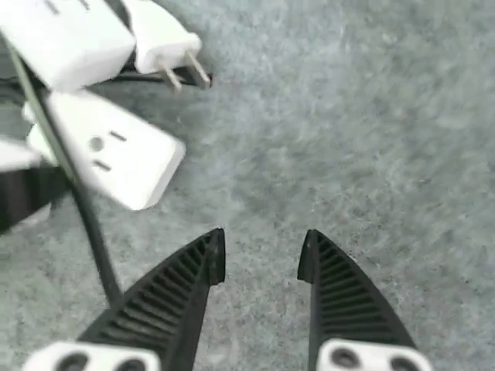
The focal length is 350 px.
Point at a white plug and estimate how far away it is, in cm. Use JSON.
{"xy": [126, 158], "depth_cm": 12.1}
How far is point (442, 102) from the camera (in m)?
0.150
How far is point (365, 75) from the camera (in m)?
0.147
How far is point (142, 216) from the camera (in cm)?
15.0
